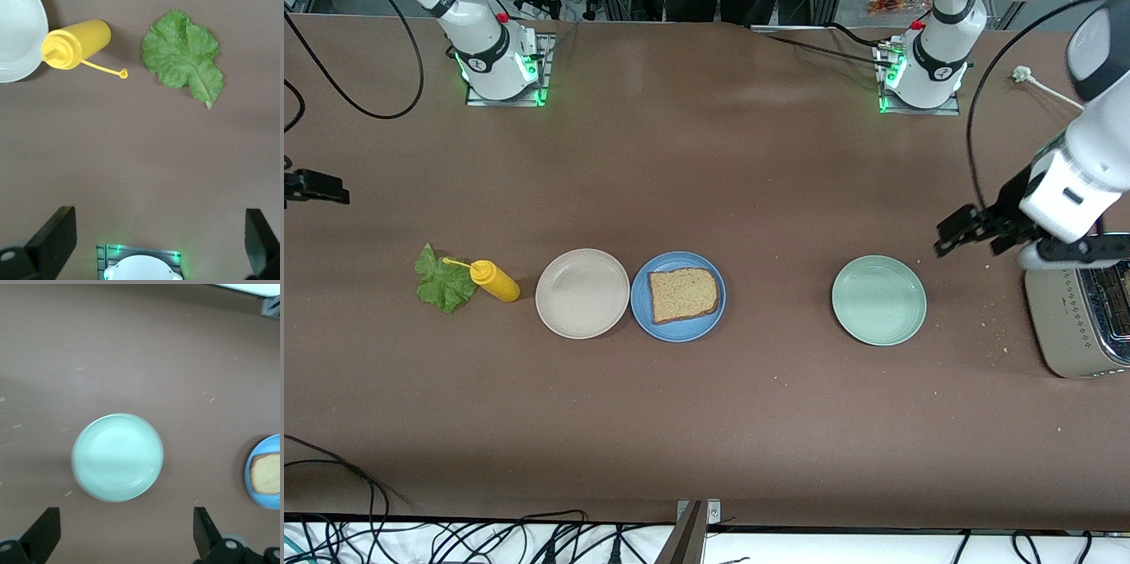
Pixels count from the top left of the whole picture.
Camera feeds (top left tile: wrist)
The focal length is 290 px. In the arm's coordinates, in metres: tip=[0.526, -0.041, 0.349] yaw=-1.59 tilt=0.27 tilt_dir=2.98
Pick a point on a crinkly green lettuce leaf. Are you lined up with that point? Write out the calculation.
Crinkly green lettuce leaf: pixel (182, 56)
Spot straight below the gripper: (181, 69)
Gap right in the picture: about 0.002 m
Gap up in the picture: about 0.021 m
Picture right, in the arm's axes = (cos(yaw), sin(yaw)) = (cos(-1.59), sin(-1.59)) = (-0.019, -1.000)
Picture up, in the arm's axes = (-sin(yaw), cos(yaw)) = (1.000, -0.019)
Move = gap right * picture right + gap up * picture up = 0.002 * (-0.019, -1.000) + 0.021 * (1.000, -0.019) = (0.021, -0.002) m
Target = tip + move = (0.526, -0.041) + (0.021, -0.002) = (0.547, -0.043) m
Distance to move = sqrt(0.021^2 + (-0.002)^2) = 0.021 m
Lined up (within 0.02 m)? 0.021 >= 0.02, so no
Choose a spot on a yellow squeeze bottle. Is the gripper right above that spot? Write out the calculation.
Yellow squeeze bottle: pixel (76, 43)
Spot straight below the gripper: (181, 69)
Gap right in the picture: about -0.119 m
Gap up in the picture: about 0.062 m
Picture right, in the arm's axes = (cos(yaw), sin(yaw)) = (cos(-1.59), sin(-1.59)) = (-0.019, -1.000)
Picture up, in the arm's axes = (-sin(yaw), cos(yaw)) = (1.000, -0.019)
Move = gap right * picture right + gap up * picture up = -0.119 * (-0.019, -1.000) + 0.062 * (1.000, -0.019) = (0.064, 0.118) m
Target = tip + move = (0.526, -0.041) + (0.064, 0.118) = (0.590, 0.077) m
Distance to move = sqrt(0.064^2 + 0.118^2) = 0.134 m
Lined up (within 0.02 m)? 0.134 >= 0.02, so no
